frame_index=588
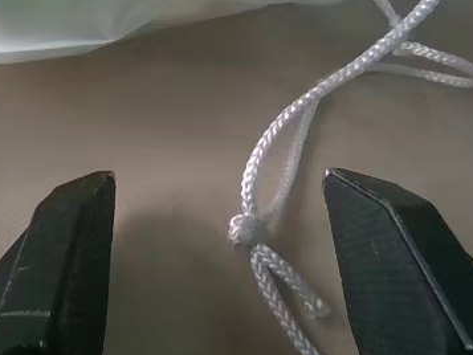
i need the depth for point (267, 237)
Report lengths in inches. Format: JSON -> {"value_in": 4.5}
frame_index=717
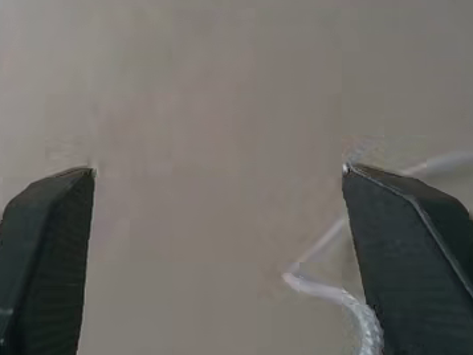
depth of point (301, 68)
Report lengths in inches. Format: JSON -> {"value_in": 7.7}
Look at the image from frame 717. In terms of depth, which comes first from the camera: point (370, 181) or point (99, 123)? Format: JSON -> {"value": "point (370, 181)"}
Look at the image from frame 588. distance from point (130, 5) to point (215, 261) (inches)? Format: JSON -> {"value_in": 2.2}
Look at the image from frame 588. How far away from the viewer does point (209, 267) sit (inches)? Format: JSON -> {"value_in": 4.1}
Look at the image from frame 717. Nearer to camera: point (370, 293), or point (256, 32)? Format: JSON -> {"value": "point (370, 293)"}
